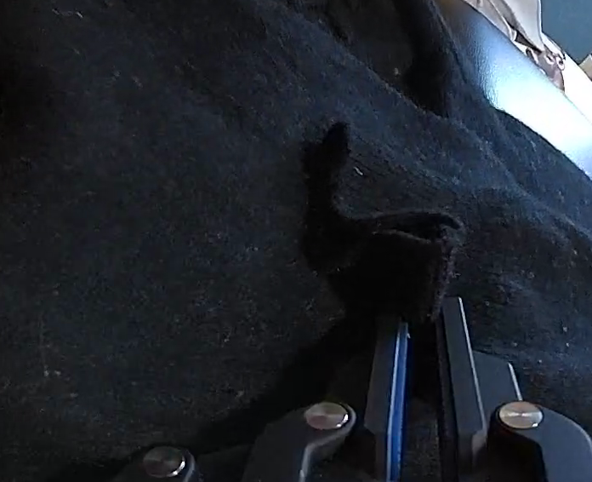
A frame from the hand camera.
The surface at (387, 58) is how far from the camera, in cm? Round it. Roughly 17 cm
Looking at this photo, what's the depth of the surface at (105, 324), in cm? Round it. Roughly 9 cm
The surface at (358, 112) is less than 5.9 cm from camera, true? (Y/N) N
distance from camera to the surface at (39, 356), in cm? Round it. Roughly 8 cm
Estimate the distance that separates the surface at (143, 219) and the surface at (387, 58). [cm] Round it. Roughly 12 cm
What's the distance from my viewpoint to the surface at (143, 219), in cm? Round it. Roughly 9 cm
